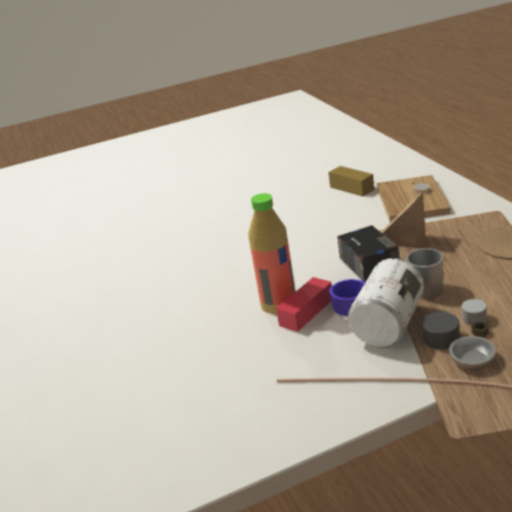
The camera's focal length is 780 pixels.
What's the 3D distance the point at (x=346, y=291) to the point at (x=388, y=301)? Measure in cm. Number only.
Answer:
15
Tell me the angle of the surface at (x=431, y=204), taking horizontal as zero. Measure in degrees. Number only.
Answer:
2
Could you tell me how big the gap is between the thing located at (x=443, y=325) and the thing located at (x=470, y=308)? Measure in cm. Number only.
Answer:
2
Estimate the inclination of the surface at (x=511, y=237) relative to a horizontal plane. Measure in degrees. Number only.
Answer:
0
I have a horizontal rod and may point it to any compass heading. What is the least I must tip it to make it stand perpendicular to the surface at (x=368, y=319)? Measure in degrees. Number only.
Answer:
0
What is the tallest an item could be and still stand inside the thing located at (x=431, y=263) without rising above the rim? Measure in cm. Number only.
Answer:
5
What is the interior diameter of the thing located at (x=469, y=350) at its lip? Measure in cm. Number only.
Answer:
5
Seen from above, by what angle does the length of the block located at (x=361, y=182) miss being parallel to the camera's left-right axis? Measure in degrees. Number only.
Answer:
47
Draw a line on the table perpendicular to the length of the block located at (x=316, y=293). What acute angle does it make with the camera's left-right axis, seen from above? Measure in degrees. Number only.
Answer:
44
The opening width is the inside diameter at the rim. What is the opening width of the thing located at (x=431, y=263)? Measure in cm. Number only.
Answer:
5
